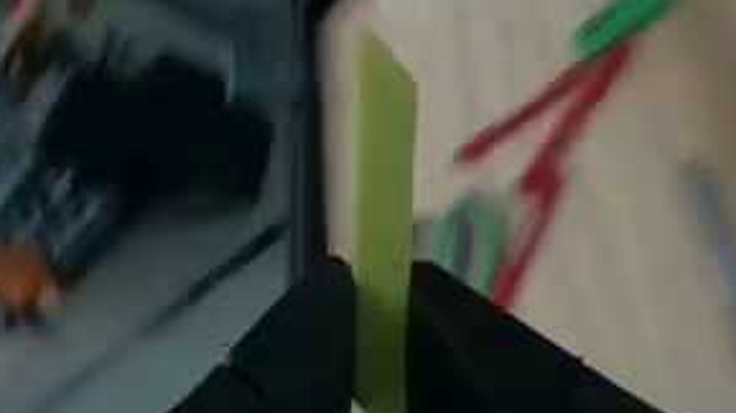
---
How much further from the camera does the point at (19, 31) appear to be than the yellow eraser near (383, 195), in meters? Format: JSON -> {"value_m": 2.29}
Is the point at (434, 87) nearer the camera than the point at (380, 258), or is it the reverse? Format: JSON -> {"value": "point at (380, 258)"}
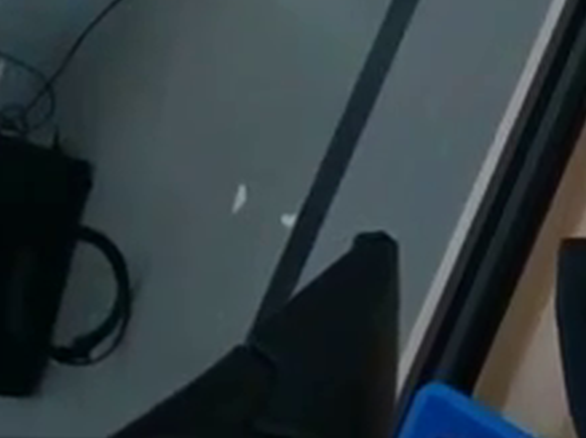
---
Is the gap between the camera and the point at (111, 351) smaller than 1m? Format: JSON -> {"value": false}
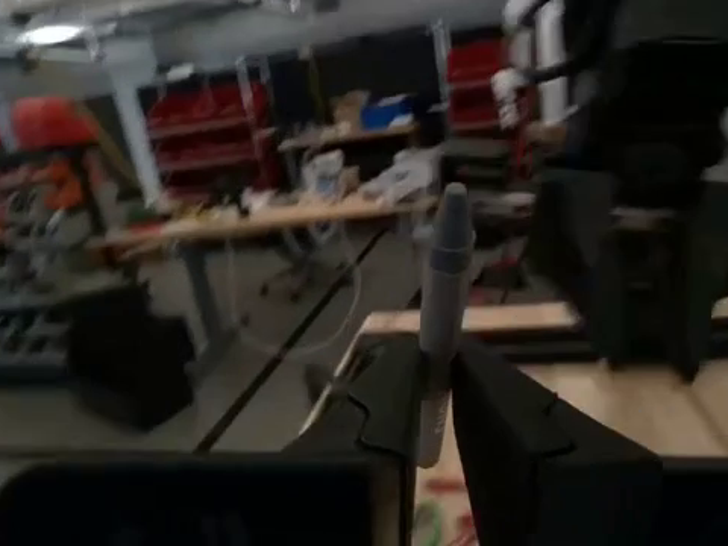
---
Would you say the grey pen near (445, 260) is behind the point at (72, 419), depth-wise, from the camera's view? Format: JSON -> {"value": false}
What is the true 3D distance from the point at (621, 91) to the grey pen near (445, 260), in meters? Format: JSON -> {"value_m": 0.16}
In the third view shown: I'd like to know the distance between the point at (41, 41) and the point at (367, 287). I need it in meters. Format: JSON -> {"value_m": 3.98}
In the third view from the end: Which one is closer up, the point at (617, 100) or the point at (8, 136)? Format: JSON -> {"value": "point at (617, 100)"}
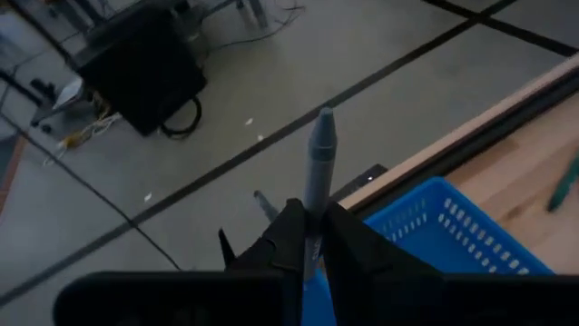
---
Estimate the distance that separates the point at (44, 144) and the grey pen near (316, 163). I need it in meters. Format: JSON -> {"value_m": 3.04}
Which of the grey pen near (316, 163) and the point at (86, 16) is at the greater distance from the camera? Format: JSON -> {"value": "point at (86, 16)"}
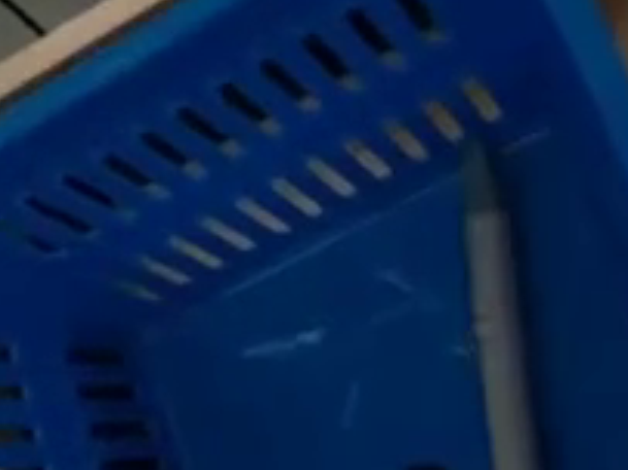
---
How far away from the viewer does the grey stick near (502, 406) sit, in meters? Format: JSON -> {"value_m": 0.15}
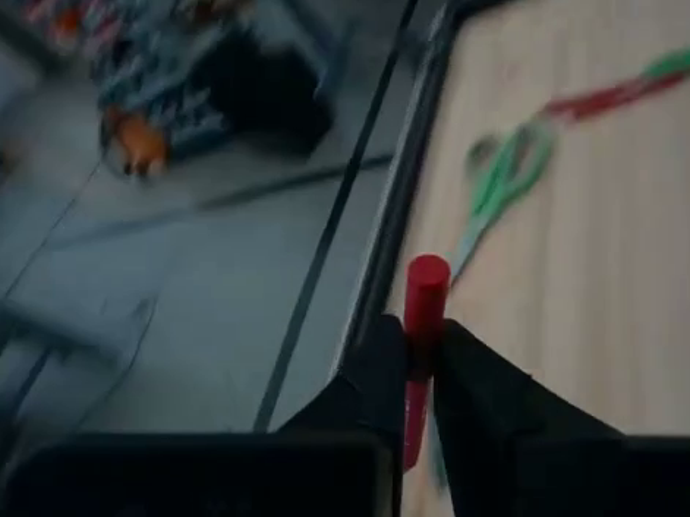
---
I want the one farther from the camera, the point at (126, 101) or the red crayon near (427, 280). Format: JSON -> {"value": "point at (126, 101)"}
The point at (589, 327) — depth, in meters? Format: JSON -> {"value_m": 0.28}
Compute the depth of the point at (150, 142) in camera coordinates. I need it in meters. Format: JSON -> {"value_m": 3.30}
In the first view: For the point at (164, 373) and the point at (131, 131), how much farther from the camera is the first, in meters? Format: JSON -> {"value_m": 0.35}
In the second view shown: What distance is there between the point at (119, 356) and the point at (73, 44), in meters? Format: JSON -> {"value_m": 1.04}
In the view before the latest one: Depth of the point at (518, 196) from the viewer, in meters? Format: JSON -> {"value_m": 0.17}
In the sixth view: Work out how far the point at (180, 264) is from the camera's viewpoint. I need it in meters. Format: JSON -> {"value_m": 2.60}
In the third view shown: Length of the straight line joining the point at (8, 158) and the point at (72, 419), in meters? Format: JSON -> {"value_m": 1.26}
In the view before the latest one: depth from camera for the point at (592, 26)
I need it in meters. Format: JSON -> {"value_m": 0.11}
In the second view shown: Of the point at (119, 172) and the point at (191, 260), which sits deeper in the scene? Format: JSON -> {"value": "point at (119, 172)"}
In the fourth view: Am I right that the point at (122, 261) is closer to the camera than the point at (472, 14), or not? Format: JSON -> {"value": true}
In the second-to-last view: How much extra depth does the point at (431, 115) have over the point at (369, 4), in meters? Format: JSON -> {"value_m": 0.02}
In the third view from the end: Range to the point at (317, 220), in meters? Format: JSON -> {"value_m": 0.10}
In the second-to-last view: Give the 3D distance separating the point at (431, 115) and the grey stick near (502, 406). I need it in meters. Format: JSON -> {"value_m": 0.05}
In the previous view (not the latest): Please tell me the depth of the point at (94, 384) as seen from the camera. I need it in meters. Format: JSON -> {"value_m": 0.18}
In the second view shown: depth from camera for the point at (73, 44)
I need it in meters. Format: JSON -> {"value_m": 2.63}
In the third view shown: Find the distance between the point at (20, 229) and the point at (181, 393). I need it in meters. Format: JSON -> {"value_m": 1.09}
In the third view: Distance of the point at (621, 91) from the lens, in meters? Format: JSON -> {"value_m": 0.19}
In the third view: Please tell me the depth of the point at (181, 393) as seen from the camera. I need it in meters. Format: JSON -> {"value_m": 2.32}
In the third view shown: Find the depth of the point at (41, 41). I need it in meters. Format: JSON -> {"value_m": 4.74}
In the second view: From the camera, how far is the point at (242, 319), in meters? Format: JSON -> {"value_m": 1.78}
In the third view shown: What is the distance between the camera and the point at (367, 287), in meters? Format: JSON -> {"value_m": 3.36}
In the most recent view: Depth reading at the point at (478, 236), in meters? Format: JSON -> {"value_m": 0.38}
